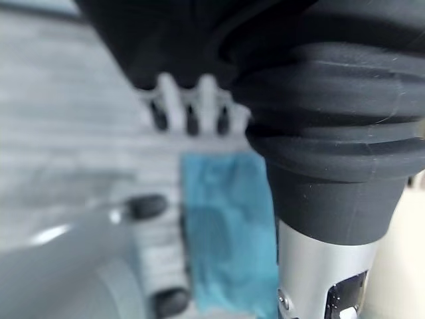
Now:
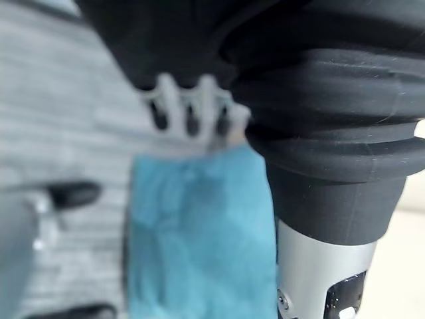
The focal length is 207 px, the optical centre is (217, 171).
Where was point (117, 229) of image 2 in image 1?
[175, 224]
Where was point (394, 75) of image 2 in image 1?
on the gripper
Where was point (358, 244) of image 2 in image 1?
on the gripper
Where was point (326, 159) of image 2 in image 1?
on the gripper
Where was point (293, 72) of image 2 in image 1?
on the gripper
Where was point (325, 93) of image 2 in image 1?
on the gripper
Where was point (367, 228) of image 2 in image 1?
on the gripper
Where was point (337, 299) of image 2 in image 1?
on the gripper
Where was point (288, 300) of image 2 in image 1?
on the gripper
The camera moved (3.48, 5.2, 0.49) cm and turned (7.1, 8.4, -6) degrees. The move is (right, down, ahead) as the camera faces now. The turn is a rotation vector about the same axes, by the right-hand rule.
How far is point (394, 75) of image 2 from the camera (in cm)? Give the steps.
Match in image 1: it moves with the camera, so can't triangulate
Estimated depth ≈ 6.3 cm
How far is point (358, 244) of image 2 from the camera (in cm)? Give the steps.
Match in image 1: it moves with the camera, so can't triangulate
Estimated depth ≈ 9.2 cm
